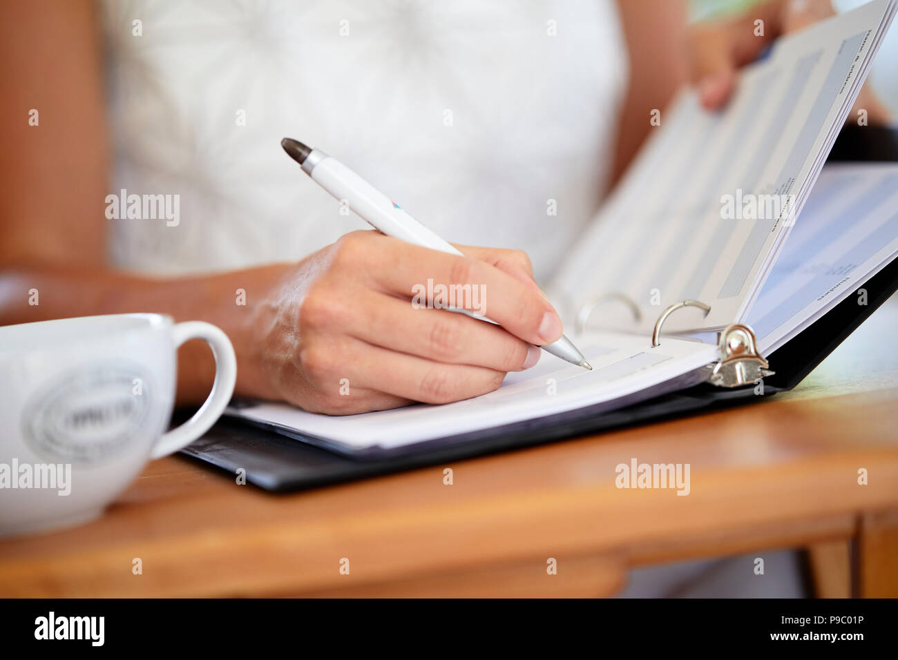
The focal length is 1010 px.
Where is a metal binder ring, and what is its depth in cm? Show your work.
Pixel: (600, 301)
Endpoints: (577, 317), (635, 302)
Apparent size = √((635 - 577)² + (317 - 302)²) = 60 px
Real size ≈ 2.6 cm
Distance from the camera = focal length · real size / apparent size = 1010 · 2.6 / 60 = 43.8 cm
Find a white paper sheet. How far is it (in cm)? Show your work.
Pixel: (508, 400)
Endpoints: (228, 411), (717, 350)
Apparent size = √((717 - 228)² + (411 - 350)²) = 493 px
Real size ≈ 16.2 cm
Distance from the camera = focal length · real size / apparent size = 1010 · 16.2 / 493 = 33.2 cm
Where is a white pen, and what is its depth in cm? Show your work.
Pixel: (392, 218)
Endpoints: (281, 140), (591, 366)
Apparent size = √((591 - 281)² + (366 - 140)²) = 384 px
Real size ≈ 13.4 cm
Distance from the camera = focal length · real size / apparent size = 1010 · 13.4 / 384 = 35.2 cm
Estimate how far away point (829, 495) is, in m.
0.271
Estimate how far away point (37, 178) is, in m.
0.534
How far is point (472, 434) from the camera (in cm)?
30.7
